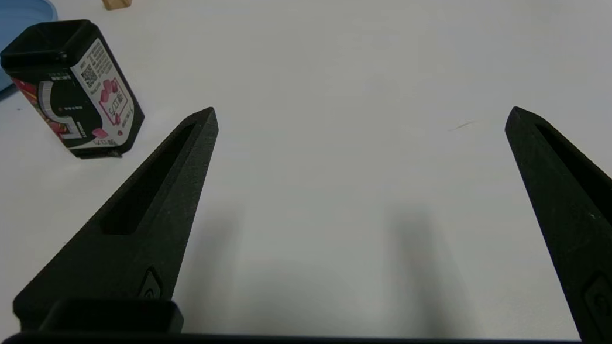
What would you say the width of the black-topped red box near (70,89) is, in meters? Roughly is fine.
0.05 meters
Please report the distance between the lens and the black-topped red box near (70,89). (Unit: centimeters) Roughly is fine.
22 centimeters
